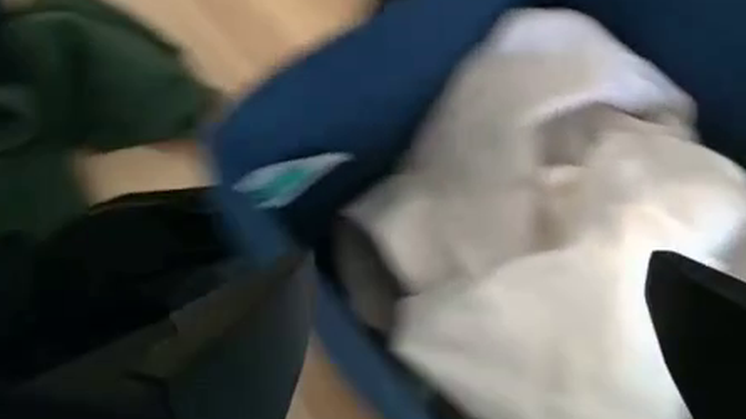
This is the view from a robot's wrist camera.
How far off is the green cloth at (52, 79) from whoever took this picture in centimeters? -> 41.1
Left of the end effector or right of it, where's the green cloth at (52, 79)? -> left
